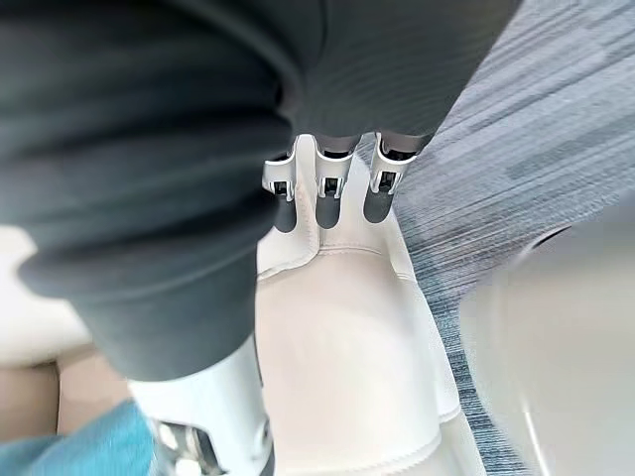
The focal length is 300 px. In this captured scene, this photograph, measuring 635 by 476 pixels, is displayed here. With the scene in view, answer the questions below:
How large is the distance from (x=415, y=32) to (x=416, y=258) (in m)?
0.548

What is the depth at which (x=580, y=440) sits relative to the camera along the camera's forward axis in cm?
15.3

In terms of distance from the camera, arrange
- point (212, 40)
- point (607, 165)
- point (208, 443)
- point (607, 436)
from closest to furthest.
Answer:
1. point (212, 40)
2. point (208, 443)
3. point (607, 436)
4. point (607, 165)

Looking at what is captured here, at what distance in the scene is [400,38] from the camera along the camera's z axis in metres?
0.062

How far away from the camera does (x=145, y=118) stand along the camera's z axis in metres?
0.048

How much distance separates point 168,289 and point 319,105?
5.9 centimetres

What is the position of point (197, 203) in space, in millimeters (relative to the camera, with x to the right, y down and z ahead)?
(-22, -9, 59)

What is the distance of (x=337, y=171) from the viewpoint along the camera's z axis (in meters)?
0.151

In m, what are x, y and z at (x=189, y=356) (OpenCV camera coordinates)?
(-0.029, 0.026, 0.071)

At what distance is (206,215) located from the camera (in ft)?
0.199

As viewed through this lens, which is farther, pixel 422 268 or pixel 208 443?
pixel 422 268

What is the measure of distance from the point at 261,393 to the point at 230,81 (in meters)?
0.082

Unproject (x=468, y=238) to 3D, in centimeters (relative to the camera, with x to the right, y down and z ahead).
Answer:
(28.5, -2.0, 53.8)

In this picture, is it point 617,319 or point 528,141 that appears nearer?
point 617,319

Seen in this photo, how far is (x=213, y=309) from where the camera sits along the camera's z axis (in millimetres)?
70

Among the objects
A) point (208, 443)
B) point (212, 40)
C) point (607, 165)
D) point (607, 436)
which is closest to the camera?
point (212, 40)

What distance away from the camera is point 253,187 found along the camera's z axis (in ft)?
0.217

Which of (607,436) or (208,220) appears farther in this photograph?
(607,436)

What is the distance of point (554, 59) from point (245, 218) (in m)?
0.714

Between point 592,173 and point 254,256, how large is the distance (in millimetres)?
621

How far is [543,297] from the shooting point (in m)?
0.184

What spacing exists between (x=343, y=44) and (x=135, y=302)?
0.068m

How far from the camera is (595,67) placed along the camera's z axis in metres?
0.487
